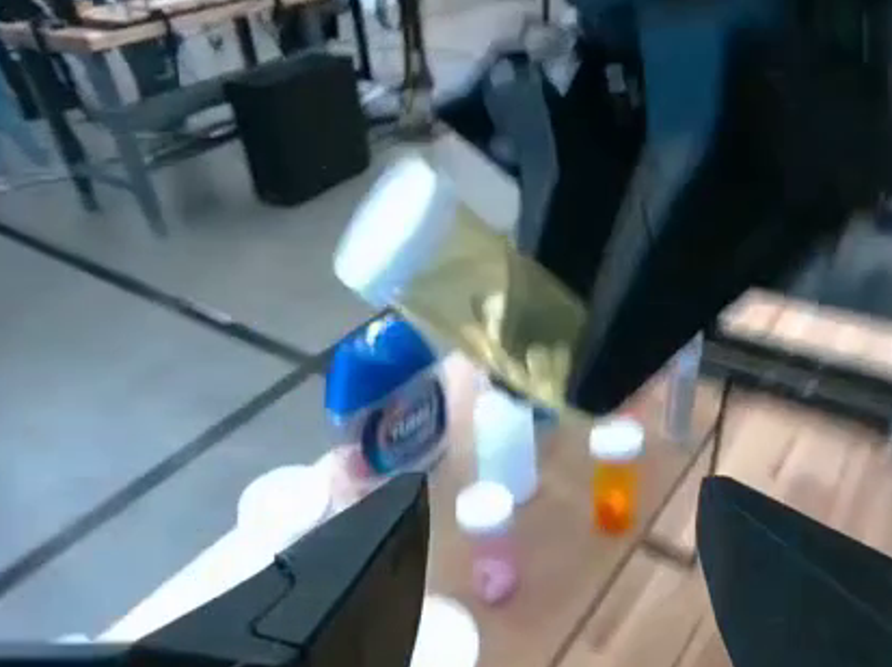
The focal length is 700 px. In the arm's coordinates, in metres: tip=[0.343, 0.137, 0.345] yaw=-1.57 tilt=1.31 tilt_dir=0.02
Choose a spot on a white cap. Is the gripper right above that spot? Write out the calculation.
White cap: at (443, 665)
Going straight down, the gripper lands: below the image
Offset right in the image ≈ -0.046 m
Offset up in the image ≈ 0.070 m
Image right, in the arm's axes = (cos(yaw), sin(yaw)) = (cos(-1.57), sin(-1.57)) = (0.001, -1.000)
Image up, in the arm's axes = (-sin(yaw), cos(yaw)) = (1.000, 0.001)
Move = offset right × image right + offset up × image up = -0.046 × (0.001, -1.000) + 0.070 × (1.000, 0.001) = (0.070, 0.046) m
Goal = tip + move = (0.343, 0.137) + (0.070, 0.046) = (0.413, 0.183) m
Distance to move = √(0.070² + 0.046²) = 0.084 m
Lined up (within 0.02 m)? 0.084 ≥ 0.02, so no
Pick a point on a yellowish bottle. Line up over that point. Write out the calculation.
Yellowish bottle: at (428, 264)
Going straight down, the gripper lands: below the image
Offset right in the image ≈ -0.024 m
Offset up in the image ≈ 0.044 m
Image right, in the arm's axes = (cos(yaw), sin(yaw)) = (cos(-1.57), sin(-1.57)) = (0.001, -1.000)
Image up, in the arm's axes = (-sin(yaw), cos(yaw)) = (1.000, 0.001)
Move = offset right × image right + offset up × image up = -0.024 × (0.001, -1.000) + 0.044 × (1.000, 0.001) = (0.044, 0.024) m
Goal = tip + move = (0.343, 0.137) + (0.044, 0.024) = (0.387, 0.161) m
Distance to move = √(0.044² + 0.024²) = 0.050 m
Lined up before moving (within 0.02 m)? 0.050 ≥ 0.02, so no
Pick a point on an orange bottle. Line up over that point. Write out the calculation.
Orange bottle: at (616, 447)
Going straight down, the gripper lands: below the image
Offset right in the image ≈ 0.031 m
Offset up in the image ≈ 0.189 m
Image right, in the arm's axes = (cos(yaw), sin(yaw)) = (cos(-1.57), sin(-1.57)) = (0.001, -1.000)
Image up, in the arm's axes = (-sin(yaw), cos(yaw)) = (1.000, 0.001)
Move = offset right × image right + offset up × image up = 0.031 × (0.001, -1.000) + 0.189 × (1.000, 0.001) = (0.189, -0.031) m
Goal = tip + move = (0.343, 0.137) + (0.189, -0.031) = (0.532, 0.106) m
Distance to move = √(0.189² + (-0.031)²) = 0.192 m
Lined up before moving (within 0.02 m)? 0.192 ≥ 0.02, so no
